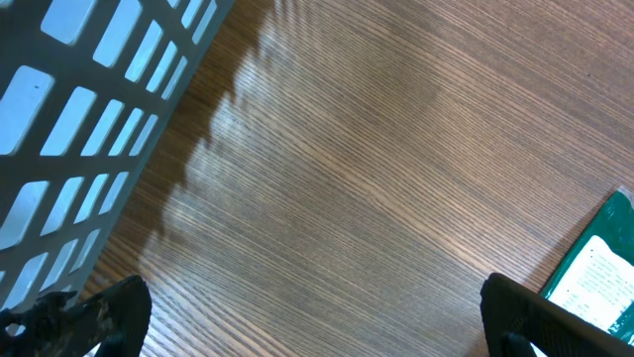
In your own frame, how far and which ways do you need to move to touch the grey basket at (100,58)?
3.5 inches left; 2.3 inches up; 2.7 inches forward
I want to know the distance between the gripper fingertips and the large green packet.
~10.5 inches
